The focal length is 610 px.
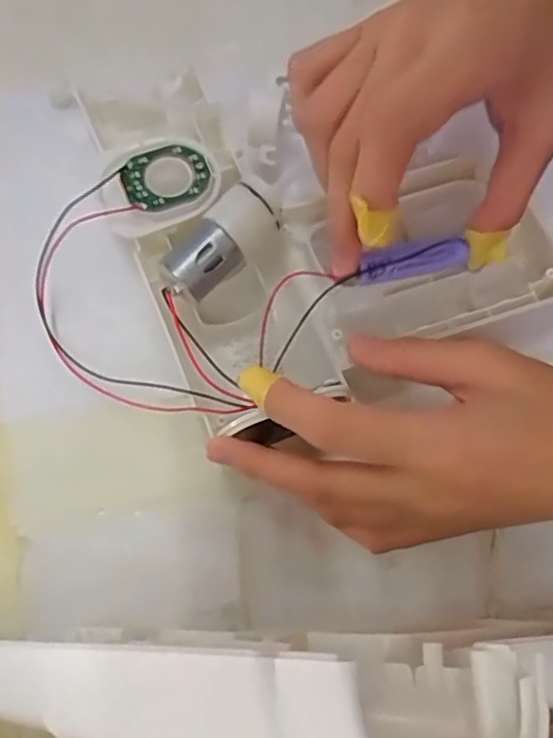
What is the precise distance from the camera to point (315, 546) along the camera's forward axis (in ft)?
0.872

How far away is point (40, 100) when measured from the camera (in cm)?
35.6

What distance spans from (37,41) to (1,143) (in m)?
0.066

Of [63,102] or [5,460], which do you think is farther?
[63,102]

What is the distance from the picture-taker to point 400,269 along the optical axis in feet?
0.818

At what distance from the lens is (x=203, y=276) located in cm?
26.2

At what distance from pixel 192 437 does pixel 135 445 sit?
26mm

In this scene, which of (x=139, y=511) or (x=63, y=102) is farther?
(x=63, y=102)

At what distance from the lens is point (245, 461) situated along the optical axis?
23.4cm

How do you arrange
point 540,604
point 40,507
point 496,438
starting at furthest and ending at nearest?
1. point 40,507
2. point 540,604
3. point 496,438

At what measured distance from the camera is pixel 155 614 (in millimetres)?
255

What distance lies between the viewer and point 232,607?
256 mm

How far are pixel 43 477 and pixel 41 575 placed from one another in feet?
0.141

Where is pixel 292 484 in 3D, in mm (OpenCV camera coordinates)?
(7, 44, 223)

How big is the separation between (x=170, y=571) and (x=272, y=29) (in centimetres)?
30.8

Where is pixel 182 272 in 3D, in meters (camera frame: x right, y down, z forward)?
(-0.038, -0.038, 0.261)

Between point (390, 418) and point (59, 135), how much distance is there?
10.08 inches

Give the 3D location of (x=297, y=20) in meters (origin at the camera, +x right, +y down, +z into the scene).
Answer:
(0.014, -0.201, 0.374)

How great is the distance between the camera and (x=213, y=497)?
27.9cm

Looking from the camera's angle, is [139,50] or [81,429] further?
[139,50]

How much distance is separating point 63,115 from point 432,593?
313 mm

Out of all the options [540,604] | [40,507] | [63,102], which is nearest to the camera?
[540,604]

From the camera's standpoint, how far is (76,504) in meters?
0.276
